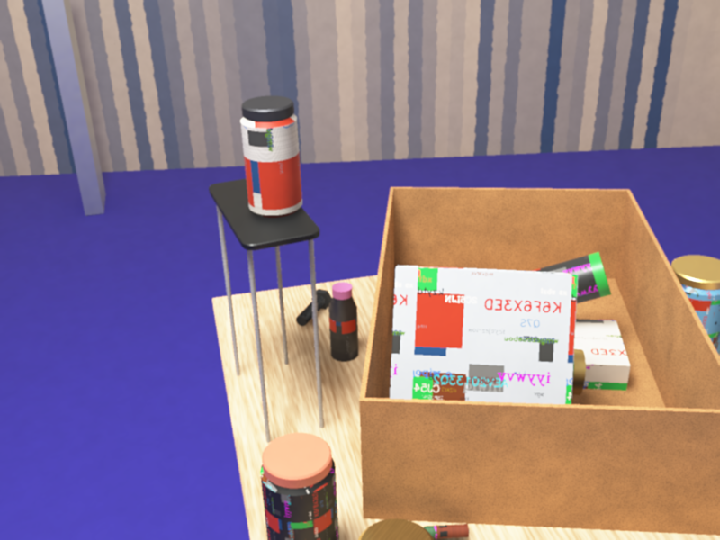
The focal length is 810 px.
quick q: the point at [385, 357] under 3 metres from the cam? True or false? true
depth from camera for the jar seen at [271, 156]
(Unit: meters) Number only. 0.931
Which is closer to the camera if you compare the box seen at [483, 335] and the bottle seen at [343, 323]? box
